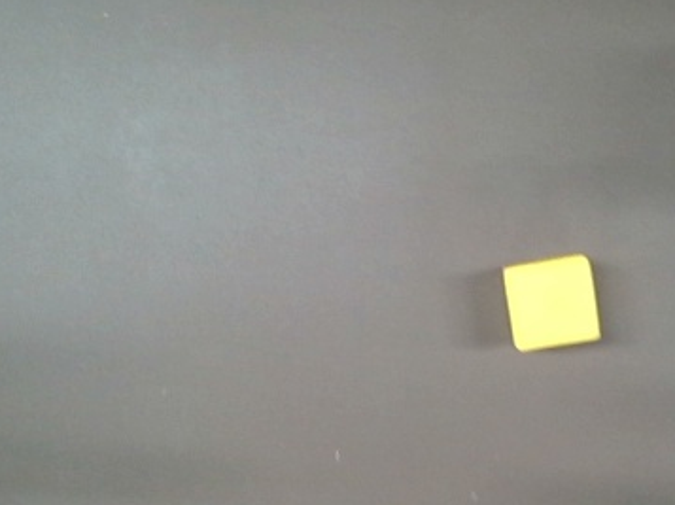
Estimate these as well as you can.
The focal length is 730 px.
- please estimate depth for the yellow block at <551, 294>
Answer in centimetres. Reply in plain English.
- The estimated depth of the yellow block at <551, 294> from the camera is 43.3 cm.
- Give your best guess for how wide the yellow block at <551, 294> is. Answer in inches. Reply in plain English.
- In reality, the yellow block at <551, 294> is 2.0 in wide.
